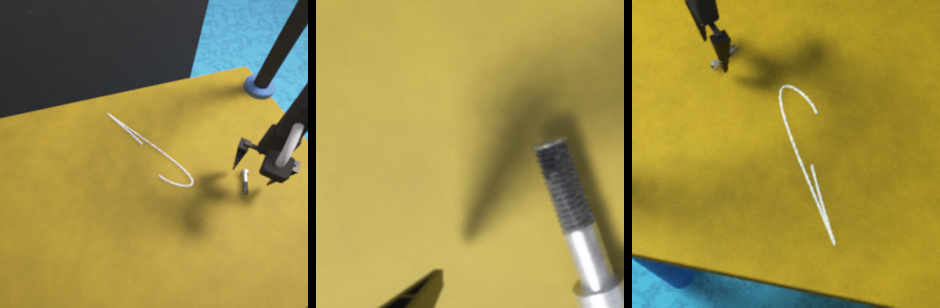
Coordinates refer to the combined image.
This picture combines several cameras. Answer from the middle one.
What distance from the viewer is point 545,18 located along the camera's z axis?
14.9 cm

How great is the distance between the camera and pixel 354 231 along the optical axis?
17.4cm

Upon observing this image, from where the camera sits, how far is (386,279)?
17.5 centimetres

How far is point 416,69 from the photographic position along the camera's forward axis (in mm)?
160

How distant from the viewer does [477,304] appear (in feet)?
0.56

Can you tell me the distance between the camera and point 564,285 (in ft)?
0.53

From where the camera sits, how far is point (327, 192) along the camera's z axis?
0.568 feet
